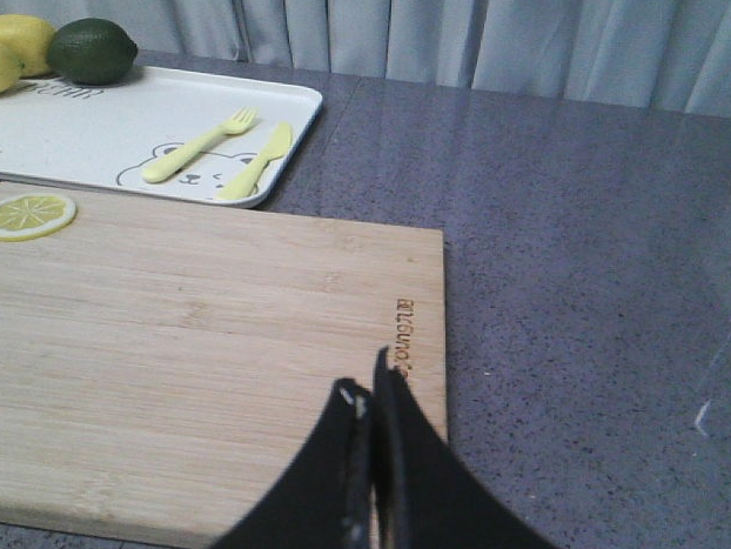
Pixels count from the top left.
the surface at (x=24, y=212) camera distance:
38.6 centimetres
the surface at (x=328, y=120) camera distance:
60.2 centimetres
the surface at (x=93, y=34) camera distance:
58.7 centimetres
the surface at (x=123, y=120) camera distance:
55.5 centimetres
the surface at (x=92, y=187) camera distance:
43.2 centimetres
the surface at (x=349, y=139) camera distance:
57.0 centimetres
